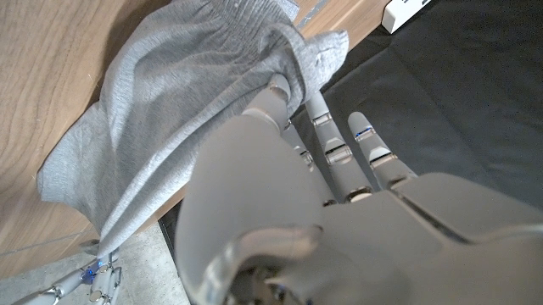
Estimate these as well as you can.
Pixel <444, 124> lies at roughly 19.7 inches from the camera.
Pixel <416, 146> lies at roughly 20.5 inches from the camera.
Pixel <396, 34> lies at roughly 22.3 inches from the camera.
Pixel <340, 74> lies at roughly 24.5 inches from the camera.
Pixel <394, 98> lies at roughly 21.8 inches from the camera.
Pixel <58, 108> lies at roughly 10.5 inches from the camera.
The vector from pixel <417, 30> to pixel <444, 124> has a length of 10.4 inches.
